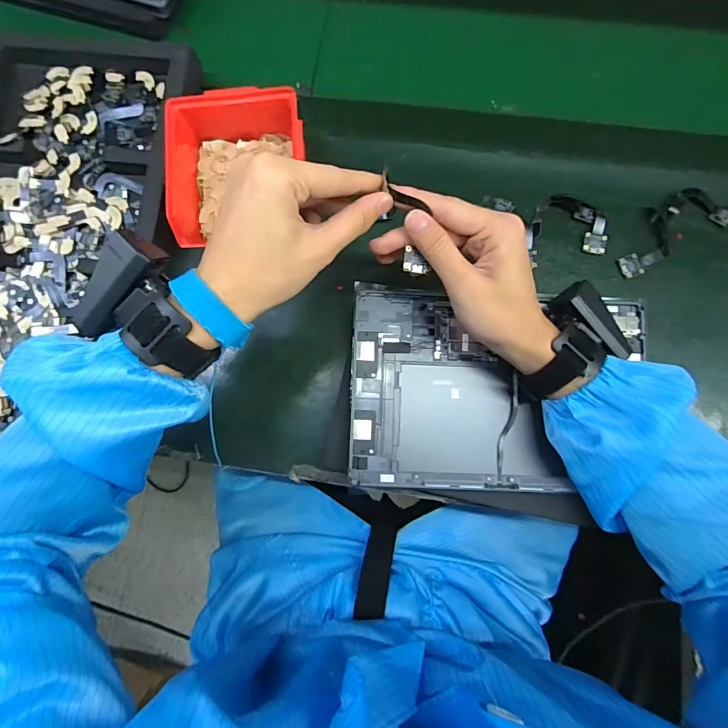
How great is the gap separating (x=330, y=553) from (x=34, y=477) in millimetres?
330

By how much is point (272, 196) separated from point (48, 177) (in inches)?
13.07

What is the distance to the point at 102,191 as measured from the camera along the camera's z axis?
0.414 metres

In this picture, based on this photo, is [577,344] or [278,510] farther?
[278,510]

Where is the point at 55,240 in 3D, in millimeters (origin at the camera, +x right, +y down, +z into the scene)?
(-305, -122, 404)

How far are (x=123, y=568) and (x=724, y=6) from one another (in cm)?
162.7

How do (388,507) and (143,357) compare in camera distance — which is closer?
(143,357)

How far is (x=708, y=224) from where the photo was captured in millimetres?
387

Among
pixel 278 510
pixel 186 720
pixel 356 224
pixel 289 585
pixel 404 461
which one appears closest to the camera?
pixel 186 720

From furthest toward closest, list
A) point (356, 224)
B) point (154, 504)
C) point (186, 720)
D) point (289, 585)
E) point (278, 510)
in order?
point (154, 504) → point (278, 510) → point (289, 585) → point (356, 224) → point (186, 720)

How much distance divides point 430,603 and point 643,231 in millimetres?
430

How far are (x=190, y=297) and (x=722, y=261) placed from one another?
456 mm

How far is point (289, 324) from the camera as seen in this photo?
1.323ft

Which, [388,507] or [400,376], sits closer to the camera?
[400,376]

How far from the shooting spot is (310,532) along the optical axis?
1.659 feet

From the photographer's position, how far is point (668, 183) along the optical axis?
38.7 cm

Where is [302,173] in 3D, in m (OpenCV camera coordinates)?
(-0.036, -0.111, 0.239)

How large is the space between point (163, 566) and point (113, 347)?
40.91 inches

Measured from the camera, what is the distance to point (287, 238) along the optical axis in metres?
0.248

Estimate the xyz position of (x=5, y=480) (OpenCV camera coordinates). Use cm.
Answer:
(-20.8, 6.8, 23.7)

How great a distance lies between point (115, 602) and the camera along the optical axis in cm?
102.4

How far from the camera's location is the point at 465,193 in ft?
1.382

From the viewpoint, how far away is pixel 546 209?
40.6cm
